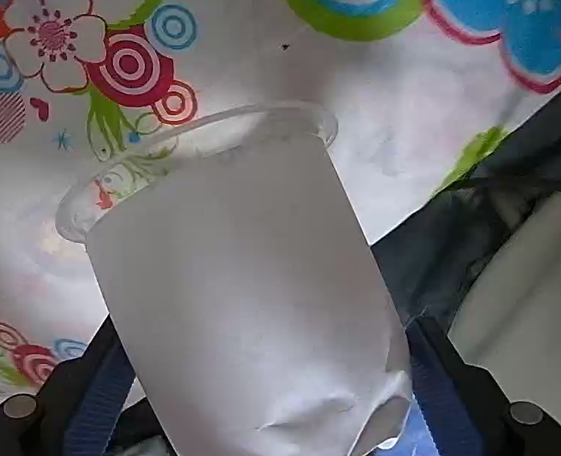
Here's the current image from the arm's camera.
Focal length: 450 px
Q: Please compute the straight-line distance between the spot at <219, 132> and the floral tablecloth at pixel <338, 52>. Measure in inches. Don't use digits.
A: two inches
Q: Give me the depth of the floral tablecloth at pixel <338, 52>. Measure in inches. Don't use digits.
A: six inches
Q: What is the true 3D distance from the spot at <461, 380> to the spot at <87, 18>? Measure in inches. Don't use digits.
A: six inches
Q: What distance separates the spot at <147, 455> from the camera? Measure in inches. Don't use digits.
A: twenty-nine inches
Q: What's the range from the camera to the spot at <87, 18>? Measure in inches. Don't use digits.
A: five inches
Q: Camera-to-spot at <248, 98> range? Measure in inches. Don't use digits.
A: six inches
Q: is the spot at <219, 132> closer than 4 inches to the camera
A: no
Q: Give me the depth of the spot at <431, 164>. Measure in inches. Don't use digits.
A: seven inches
